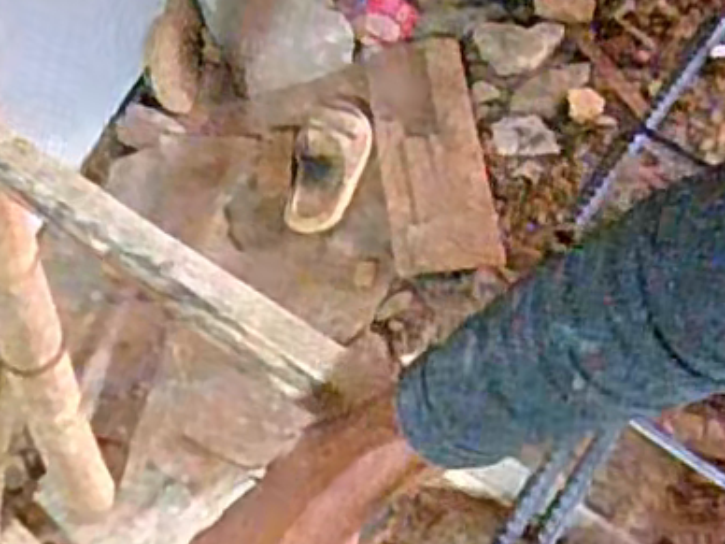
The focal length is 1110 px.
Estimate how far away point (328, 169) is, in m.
1.78
